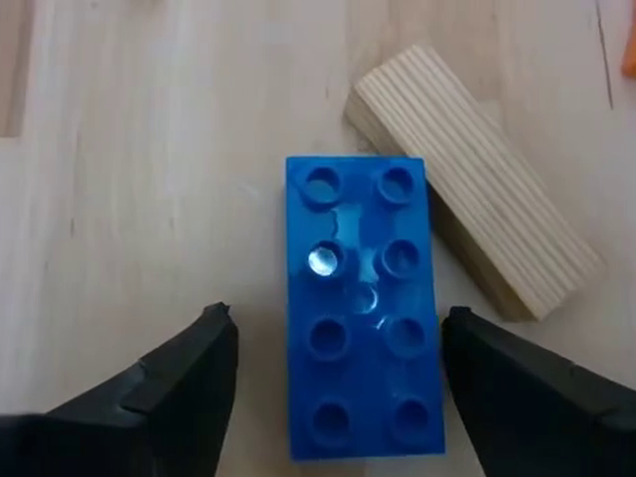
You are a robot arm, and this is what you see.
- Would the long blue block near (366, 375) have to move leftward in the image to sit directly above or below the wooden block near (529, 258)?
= no
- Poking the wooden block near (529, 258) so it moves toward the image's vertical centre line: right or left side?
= right
